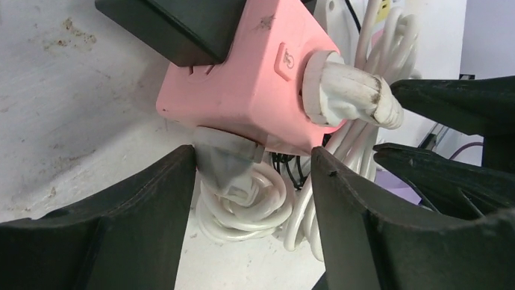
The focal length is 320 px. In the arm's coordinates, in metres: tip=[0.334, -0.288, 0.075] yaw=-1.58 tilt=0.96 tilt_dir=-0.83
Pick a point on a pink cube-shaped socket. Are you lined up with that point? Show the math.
Pink cube-shaped socket: pixel (237, 96)
Going straight down, the gripper lands at: (252, 151)
Offset right in the picture ≈ -0.018 m
Offset up in the picture ≈ 0.031 m
Picture right, in the arm's axes = (cos(yaw), sin(yaw)) = (cos(-1.58), sin(-1.58)) = (-0.009, -1.000)
Picture up, in the arm's axes = (-sin(yaw), cos(yaw)) = (1.000, -0.009)
Move = offset right × picture right + offset up × picture up = -0.018 × (-0.009, -1.000) + 0.031 × (1.000, -0.009) = (0.031, 0.018) m
Target = tip + move = (0.334, -0.288) + (0.031, 0.018) = (0.365, -0.270) m
Distance to move = √(0.031² + 0.018²) = 0.036 m
Lined up (within 0.02 m)? 0.036 ≥ 0.02, so no
